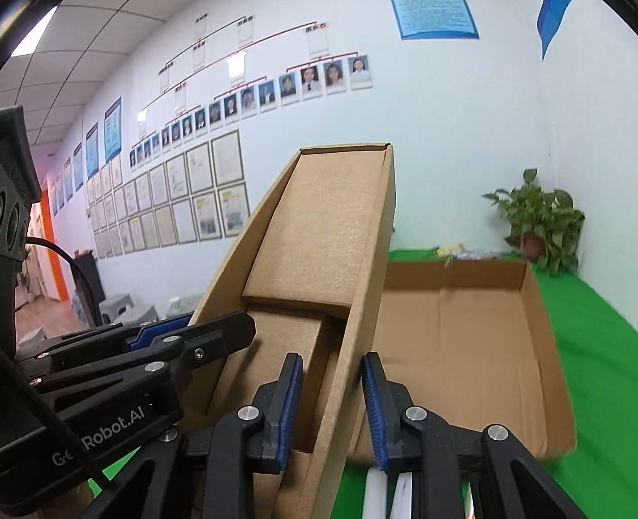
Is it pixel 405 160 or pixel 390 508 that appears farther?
pixel 405 160

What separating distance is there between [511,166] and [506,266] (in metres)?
0.90

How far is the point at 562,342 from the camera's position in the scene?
459mm

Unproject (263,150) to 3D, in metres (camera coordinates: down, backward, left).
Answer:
(-0.662, -1.560, 0.341)

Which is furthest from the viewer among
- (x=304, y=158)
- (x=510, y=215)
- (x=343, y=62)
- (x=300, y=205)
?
(x=343, y=62)

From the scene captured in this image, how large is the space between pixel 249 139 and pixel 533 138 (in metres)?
1.61

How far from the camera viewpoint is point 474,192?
3.884ft

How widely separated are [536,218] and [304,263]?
120.8 cm

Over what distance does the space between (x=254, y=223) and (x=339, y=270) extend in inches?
2.46

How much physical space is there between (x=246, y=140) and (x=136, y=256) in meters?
1.73

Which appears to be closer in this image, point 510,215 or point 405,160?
point 510,215

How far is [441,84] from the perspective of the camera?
107.3 cm

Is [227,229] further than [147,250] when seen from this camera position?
No

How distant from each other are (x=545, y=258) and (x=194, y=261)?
225.3 cm

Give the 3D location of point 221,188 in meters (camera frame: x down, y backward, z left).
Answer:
(-0.489, -1.746, 0.657)

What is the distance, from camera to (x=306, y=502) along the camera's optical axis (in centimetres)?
7.0

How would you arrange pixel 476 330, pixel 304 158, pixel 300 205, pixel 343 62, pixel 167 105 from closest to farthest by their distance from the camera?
pixel 300 205, pixel 304 158, pixel 476 330, pixel 343 62, pixel 167 105

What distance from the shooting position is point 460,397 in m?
0.39

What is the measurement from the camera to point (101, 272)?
9.155 ft

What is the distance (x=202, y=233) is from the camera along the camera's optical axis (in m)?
1.93

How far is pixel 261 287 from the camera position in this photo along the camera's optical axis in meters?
0.15

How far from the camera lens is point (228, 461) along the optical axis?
0.175 ft

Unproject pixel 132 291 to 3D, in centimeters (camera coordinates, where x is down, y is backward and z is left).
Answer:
(29.5, -252.9, 206.8)
